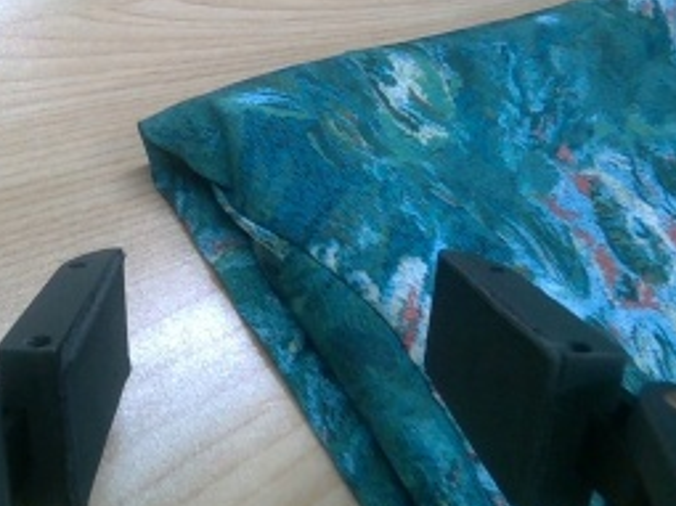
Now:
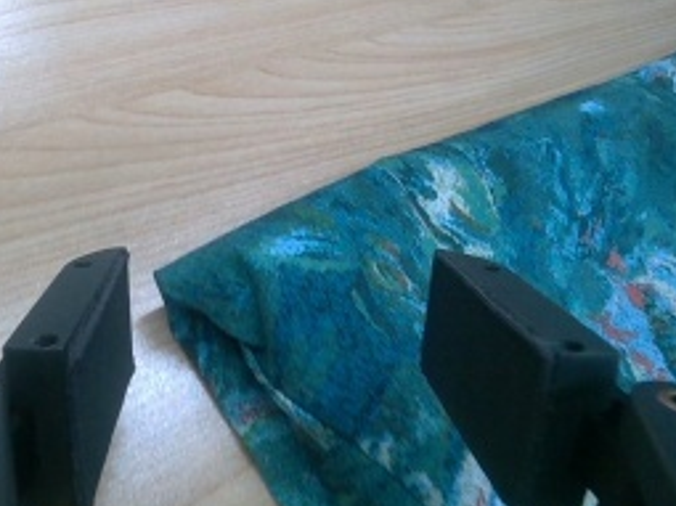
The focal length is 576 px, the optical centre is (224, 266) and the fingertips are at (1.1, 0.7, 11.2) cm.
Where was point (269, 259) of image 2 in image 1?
[236, 105]
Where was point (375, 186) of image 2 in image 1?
[337, 67]
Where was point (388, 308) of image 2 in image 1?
[340, 150]
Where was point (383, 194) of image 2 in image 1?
[345, 74]
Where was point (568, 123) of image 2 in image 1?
[524, 30]
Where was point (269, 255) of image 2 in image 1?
[236, 102]
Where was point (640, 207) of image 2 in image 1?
[591, 111]
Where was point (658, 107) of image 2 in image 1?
[612, 22]
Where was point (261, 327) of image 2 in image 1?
[229, 167]
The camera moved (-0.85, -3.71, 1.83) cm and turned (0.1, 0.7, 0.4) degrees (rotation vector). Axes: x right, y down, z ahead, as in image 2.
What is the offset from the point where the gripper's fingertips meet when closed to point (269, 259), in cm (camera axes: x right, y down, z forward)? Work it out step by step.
In image 1: (236, 105)
Lens distortion: small
Without the rotation = (236, 105) rotated by (-0.1, -0.7, -0.4) degrees = (228, 106)
Disparity in y = 106 - 259 = -153 px
Pixels from centre = 106 - 266 = -160 px
Depth = (focal length · move down - pixels from centre · move ahead) / disparity = (576 · (-3.71) - (-160) · 1.83) / (-153) = (-2136.96 - (-292.8)) / (-153) = -1844.16 / (-153) = 12.1 cm
Right of the camera = (x - centre x) · depth / focal length = (269 - 224) · 12.1 / 576 = 0.9 cm
Down from the camera = (y - centre y) · depth / focal length = (259 - 266) · 12.1 / 576 = -0.1 cm
From the fingertips = (right, down, depth) - fingertips = (0.9, -0.1, 12.1) - (1.1, 0.7, 11.2) = (-0.2, -0.8, 0.9) cm
Would closing now pinch that exact spot? maybe
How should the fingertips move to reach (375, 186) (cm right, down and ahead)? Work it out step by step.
In image 1: (337, 67)
Lens distortion: small
Without the rotation = (337, 67) rotated by (-0.1, -0.7, -0.4) degrees = (328, 68)
Disparity in y = 68 - 186 = -118 px
Pixels from centre = 68 - 266 = -198 px
Depth = (focal length · move down - pixels from centre · move ahead) / disparity = (576 · (-3.71) - (-198) · 1.83) / (-118) = (-2136.96 - (-362.34)) / (-118) = -1774.62 / (-118) = 15.0 cm
Right of the camera = (x - centre x) · depth / focal length = (375 - 224) · 15.0 / 576 = 3.9 cm
Down from the camera = (y - centre y) · depth / focal length = (186 - 266) · 15.0 / 576 = -2.1 cm
From the fingertips = (right, down, depth) - fingertips = (3.9, -2.1, 15.0) - (1.1, 0.7, 11.2) = (2.8, -2.8, 3.8) cm
Would closing now pinch that exact spot? no
